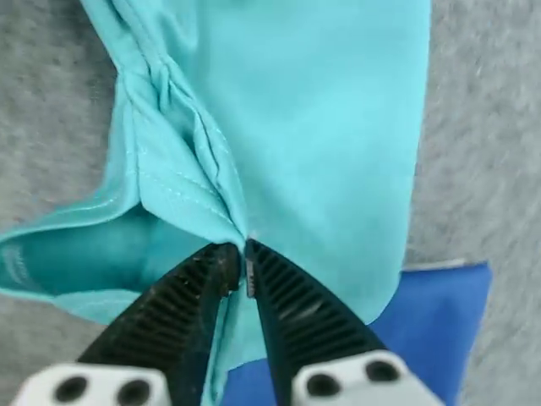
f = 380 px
How far from the camera would you say the point at x=356, y=61 is (centimeters)? Tell me briefly.
That's 15.4 cm.

What depth does the camera see the point at x=83, y=165 at (centimeters)? Tell me briefly.
Close to 17.8 cm.

How far from the camera would you say the point at x=272, y=109 is (centimeters)? Tell me briefly.
Maybe 15.7 cm.

which of the point at x=311, y=92 and the point at x=494, y=240 does the camera see from farther away
Tell me briefly.
The point at x=494, y=240 is deeper.

